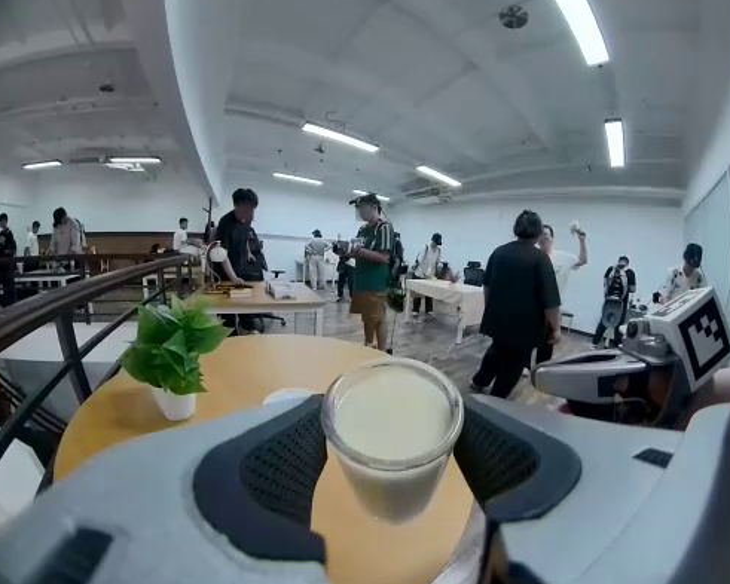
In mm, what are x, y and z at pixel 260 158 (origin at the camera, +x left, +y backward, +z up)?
(2622, -4848, 3253)

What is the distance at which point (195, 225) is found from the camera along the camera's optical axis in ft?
15.713

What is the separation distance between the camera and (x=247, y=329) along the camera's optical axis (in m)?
2.894

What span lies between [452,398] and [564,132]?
201.08 inches

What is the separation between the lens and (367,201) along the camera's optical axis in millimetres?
1998

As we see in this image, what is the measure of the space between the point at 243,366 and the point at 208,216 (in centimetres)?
259.4

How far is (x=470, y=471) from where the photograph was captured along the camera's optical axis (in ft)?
0.237

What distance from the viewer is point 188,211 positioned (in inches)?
182.20

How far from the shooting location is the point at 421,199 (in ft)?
19.591

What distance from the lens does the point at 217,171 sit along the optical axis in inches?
148.31

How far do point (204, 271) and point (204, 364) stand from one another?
8.388 ft

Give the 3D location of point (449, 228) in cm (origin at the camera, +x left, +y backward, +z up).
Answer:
(-229.8, -571.7, 176.2)

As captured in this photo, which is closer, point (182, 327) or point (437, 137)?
point (182, 327)

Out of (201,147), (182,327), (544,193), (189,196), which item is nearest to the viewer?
(182,327)

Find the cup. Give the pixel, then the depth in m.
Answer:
(393, 430), 0.078 m

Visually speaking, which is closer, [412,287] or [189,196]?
[412,287]

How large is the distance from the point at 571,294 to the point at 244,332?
563.7 cm

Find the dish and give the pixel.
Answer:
(281,397)

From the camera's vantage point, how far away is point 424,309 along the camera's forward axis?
445.1 centimetres
